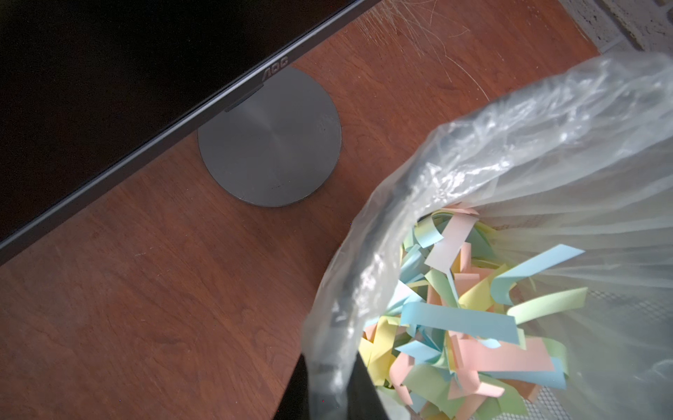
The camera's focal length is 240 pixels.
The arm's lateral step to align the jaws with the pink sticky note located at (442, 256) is 94 millimetres right.
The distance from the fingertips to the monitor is 162 millimetres.
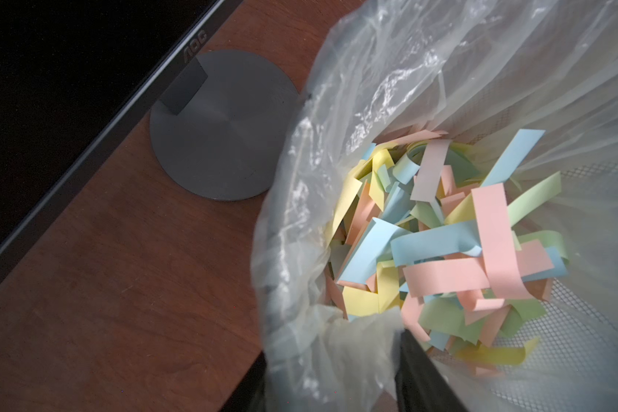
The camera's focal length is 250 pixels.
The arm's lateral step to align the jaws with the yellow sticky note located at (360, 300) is 12 millimetres right.
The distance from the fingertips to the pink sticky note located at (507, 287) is 122 millimetres.
